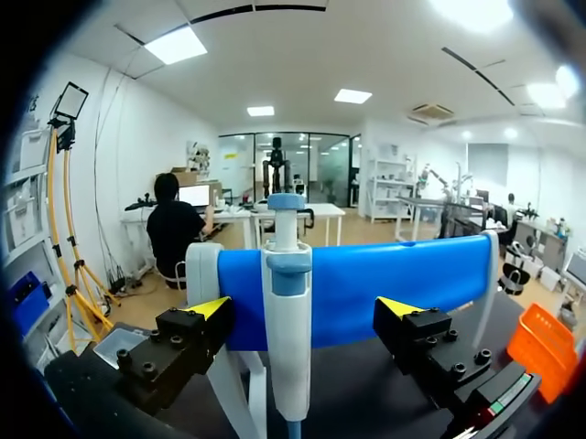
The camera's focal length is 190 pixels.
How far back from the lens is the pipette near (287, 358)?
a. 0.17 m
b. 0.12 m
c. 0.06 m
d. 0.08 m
d

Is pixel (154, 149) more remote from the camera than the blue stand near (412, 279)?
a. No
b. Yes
b

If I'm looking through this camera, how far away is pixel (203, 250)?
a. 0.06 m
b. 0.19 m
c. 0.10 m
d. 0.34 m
c

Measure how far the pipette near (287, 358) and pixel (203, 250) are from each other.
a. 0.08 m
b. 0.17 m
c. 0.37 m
a

